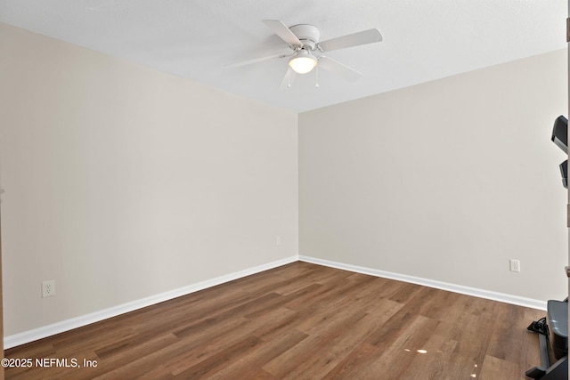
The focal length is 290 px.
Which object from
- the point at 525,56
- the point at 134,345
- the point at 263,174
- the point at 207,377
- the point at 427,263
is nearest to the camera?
the point at 207,377

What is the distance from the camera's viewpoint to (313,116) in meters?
4.46

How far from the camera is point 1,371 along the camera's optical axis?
156cm

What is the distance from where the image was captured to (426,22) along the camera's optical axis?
7.07 ft

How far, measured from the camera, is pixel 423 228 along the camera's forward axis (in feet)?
11.2

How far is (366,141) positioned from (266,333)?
8.79ft

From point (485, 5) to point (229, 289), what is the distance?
133 inches

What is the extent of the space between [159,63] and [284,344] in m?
2.74

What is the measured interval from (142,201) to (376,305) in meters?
2.51

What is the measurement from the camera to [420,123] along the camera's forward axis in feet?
11.3

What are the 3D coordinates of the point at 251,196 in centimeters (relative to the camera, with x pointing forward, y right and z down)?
(397, -45, 8)

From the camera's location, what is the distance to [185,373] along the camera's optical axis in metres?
1.84

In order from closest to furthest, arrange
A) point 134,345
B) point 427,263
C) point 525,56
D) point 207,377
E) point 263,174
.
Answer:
point 207,377
point 134,345
point 525,56
point 427,263
point 263,174

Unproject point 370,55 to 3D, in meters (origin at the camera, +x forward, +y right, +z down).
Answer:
(2.68, 0.78, -1.23)

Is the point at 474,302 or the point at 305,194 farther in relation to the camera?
the point at 305,194

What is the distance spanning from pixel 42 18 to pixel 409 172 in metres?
3.67

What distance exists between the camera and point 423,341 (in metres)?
2.19

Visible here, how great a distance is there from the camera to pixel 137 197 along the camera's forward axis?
2855 mm

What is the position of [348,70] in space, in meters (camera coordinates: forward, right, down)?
(2.45, 0.53, -1.00)

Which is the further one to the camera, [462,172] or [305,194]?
[305,194]

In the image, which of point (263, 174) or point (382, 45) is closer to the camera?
point (382, 45)

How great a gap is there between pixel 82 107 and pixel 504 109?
12.9 feet

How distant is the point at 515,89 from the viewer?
9.30ft
